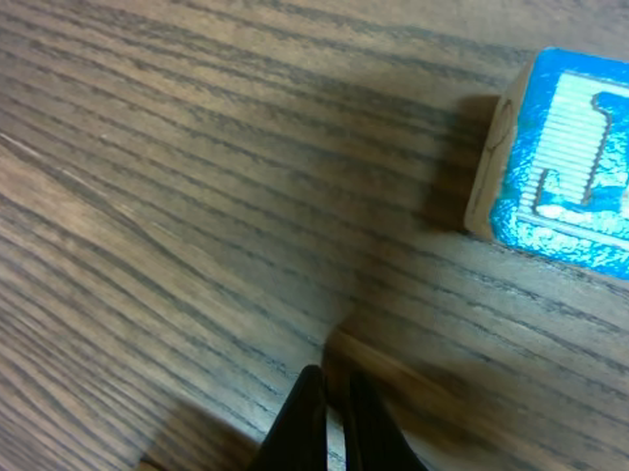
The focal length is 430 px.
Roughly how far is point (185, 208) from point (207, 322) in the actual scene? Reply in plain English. The direct distance between point (185, 208) and point (207, 322) works out to 29 mm.
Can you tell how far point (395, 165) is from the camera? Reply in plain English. The estimated depth of point (395, 165) from the camera is 94 mm.
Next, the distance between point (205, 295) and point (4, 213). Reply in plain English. Measured in 3D, the distance from point (205, 295) to point (4, 213) is 61 mm.
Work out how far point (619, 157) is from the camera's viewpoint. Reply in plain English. From the lens, point (619, 157) is about 57 mm away.
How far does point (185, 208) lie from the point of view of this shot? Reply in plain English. The distance from the camera to point (185, 208) is 107 mm.
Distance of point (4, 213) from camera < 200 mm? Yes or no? Yes.
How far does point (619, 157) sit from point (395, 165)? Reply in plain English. Between point (395, 165) and point (619, 157), the distance is 45 mm.
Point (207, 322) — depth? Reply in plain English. From the lens, point (207, 322) is about 108 mm away.
